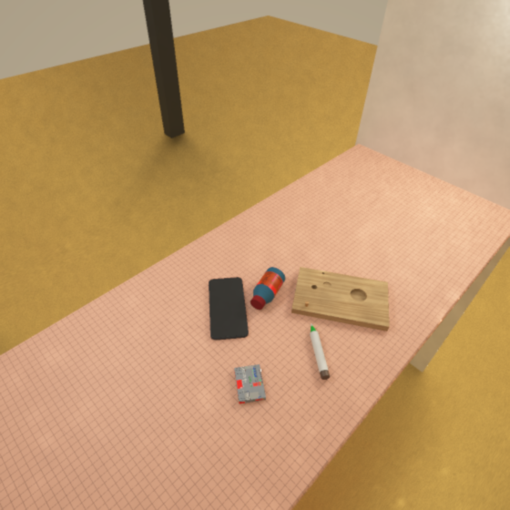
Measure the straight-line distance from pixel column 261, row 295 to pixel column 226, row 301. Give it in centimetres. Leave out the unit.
8
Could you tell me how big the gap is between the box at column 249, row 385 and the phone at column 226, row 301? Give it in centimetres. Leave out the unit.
7
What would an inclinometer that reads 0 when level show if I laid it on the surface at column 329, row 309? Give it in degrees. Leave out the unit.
0
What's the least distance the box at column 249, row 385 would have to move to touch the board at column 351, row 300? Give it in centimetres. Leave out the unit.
14
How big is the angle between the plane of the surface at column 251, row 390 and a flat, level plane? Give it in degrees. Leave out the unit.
0
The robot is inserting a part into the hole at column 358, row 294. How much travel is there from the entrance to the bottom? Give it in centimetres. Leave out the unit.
1
